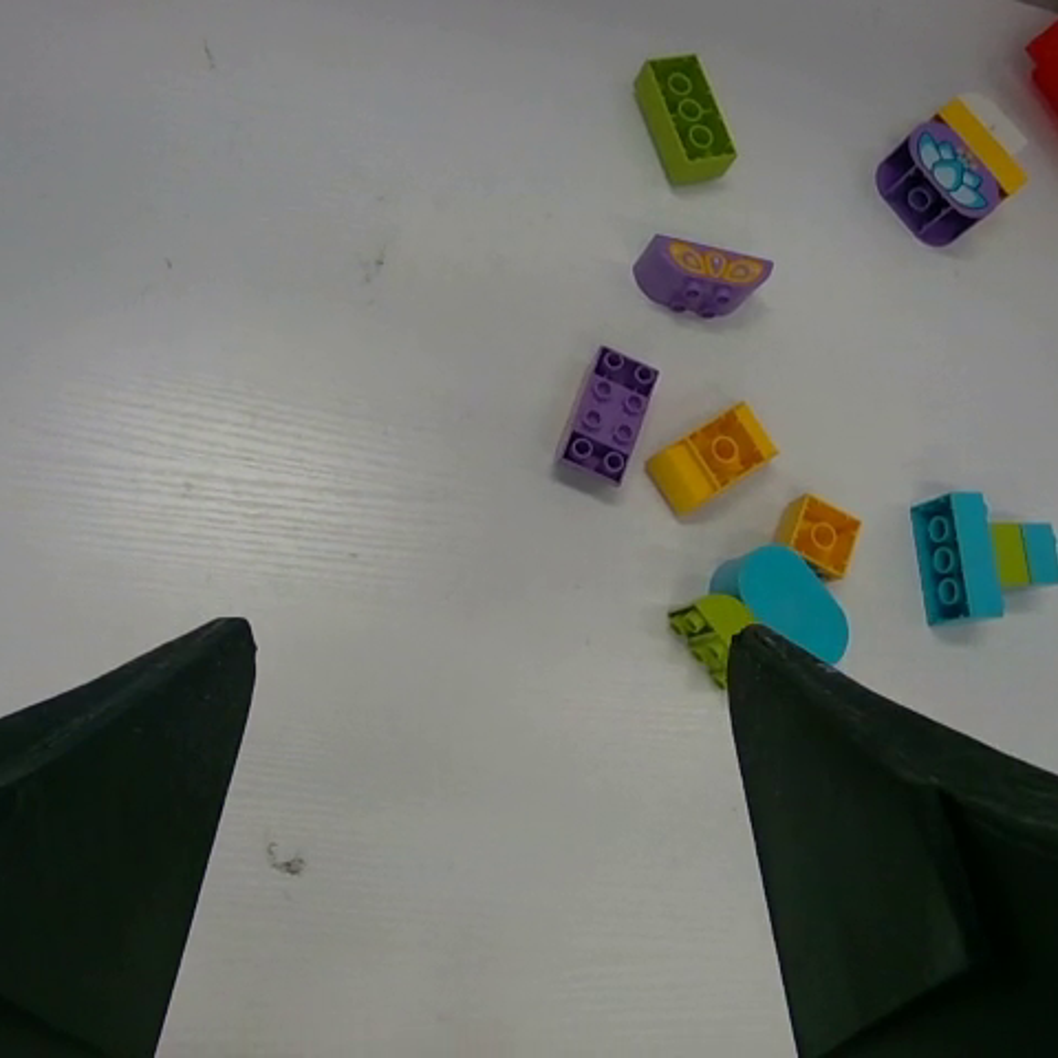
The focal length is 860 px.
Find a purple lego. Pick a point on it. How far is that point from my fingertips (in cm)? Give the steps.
Where the fingertips would meet: pixel (484, 640), depth ≈ 14.9 cm
Purple lego: pixel (688, 276), depth ≈ 41.4 cm
Ahead = object depth − fingertip depth = 41.4 − 14.9 = 26.5 cm
Right of the fingertips ≈ 8.9 cm
Down from the fingertips ≈ -14.5 cm
Total distance = √(ahead² + right² + down²) = √(26.5² + 8.9² + (-14.5)²) = 31.5 cm
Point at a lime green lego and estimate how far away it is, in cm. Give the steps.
Location: (688, 131)
Edges: (660, 58), (707, 179)
Span in the image = √((707 − 660)² + (179 − 58)²) = 130 px
True span ≈ 6.9 cm
Depth = focal length × true span / span in the image = 860 × 6.9 / 130 = 45.6 cm
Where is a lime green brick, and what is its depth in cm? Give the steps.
Location: (1006, 534)
Edges: (1004, 523), (1016, 588)
Span in the image = √((1016 − 1004)² + (588 − 523)²) = 66 px
True span ≈ 3.3 cm
Depth = focal length × true span / span in the image = 860 × 3.3 / 66 = 43.0 cm
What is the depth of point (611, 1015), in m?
0.359
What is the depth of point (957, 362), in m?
0.480
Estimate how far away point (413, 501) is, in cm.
38.9
